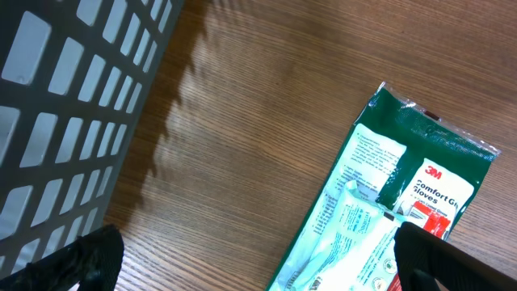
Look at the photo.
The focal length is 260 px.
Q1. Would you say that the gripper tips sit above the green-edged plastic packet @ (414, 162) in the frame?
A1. no

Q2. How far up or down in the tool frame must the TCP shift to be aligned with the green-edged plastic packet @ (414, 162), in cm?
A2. 5.3 cm down

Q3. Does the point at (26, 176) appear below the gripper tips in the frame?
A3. no

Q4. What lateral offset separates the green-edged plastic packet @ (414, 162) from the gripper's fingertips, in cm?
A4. 15.1 cm right

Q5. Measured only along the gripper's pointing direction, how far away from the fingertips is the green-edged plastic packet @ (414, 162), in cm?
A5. 15.0 cm

